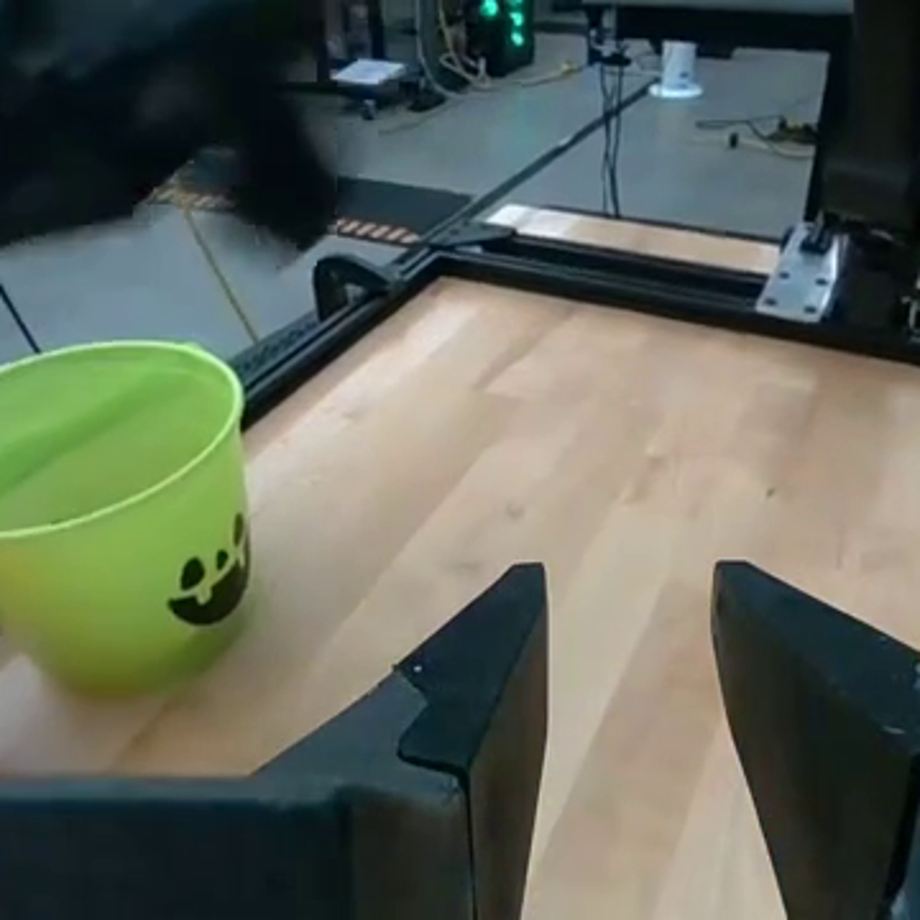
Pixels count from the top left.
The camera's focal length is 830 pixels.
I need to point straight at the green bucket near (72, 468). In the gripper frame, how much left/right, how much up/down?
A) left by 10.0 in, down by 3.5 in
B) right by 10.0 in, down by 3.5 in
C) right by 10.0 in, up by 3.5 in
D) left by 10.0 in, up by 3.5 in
A) left by 10.0 in, down by 3.5 in
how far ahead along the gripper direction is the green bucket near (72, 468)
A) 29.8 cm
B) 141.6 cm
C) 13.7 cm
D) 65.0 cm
A) 29.8 cm
